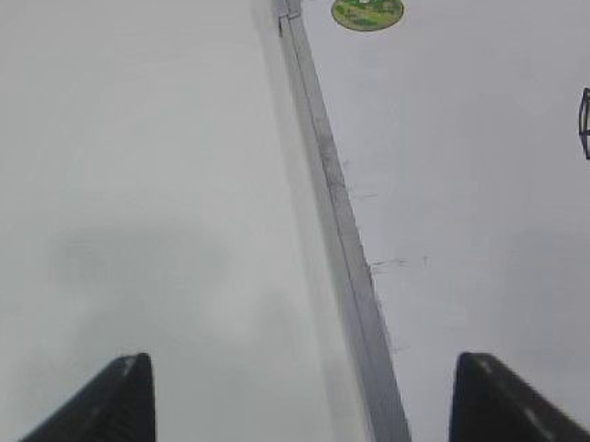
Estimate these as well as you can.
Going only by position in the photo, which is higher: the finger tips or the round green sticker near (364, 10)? the round green sticker near (364, 10)
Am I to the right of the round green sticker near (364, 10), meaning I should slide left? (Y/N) N
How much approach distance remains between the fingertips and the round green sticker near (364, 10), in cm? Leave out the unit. 43.3
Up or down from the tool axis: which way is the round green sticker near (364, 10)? up
